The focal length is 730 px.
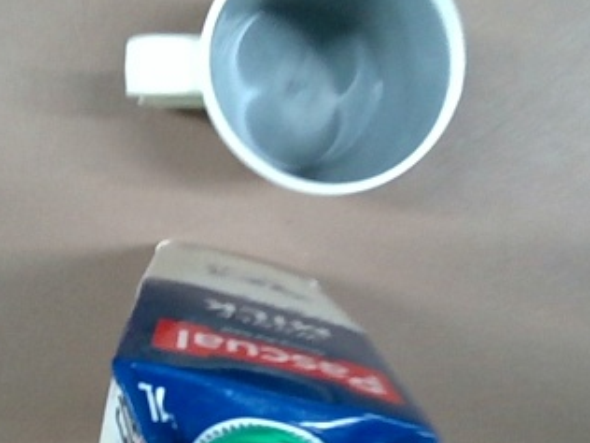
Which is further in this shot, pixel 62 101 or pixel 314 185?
pixel 62 101

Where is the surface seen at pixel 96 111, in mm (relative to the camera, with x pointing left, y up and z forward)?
(87, 48, 314)

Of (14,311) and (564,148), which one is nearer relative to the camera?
(14,311)

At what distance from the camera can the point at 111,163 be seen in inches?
12.46

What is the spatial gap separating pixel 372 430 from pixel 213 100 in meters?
0.121

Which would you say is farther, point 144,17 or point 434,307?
point 434,307

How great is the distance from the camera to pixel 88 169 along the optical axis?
315mm

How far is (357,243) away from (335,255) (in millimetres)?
11

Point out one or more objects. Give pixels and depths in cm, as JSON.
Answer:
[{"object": "milk", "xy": [264, 382], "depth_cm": 14.8}, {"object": "cup", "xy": [337, 57], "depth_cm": 32.1}]

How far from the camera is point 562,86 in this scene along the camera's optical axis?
335mm

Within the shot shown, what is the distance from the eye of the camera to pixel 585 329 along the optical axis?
0.348m

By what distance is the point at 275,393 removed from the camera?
0.468ft

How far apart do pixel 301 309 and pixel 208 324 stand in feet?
0.201

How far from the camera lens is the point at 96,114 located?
31.4cm

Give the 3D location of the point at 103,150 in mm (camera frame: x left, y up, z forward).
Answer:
(84, 31, 316)

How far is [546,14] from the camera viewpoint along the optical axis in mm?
332

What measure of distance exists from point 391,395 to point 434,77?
122mm

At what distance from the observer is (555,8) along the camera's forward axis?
13.07 inches
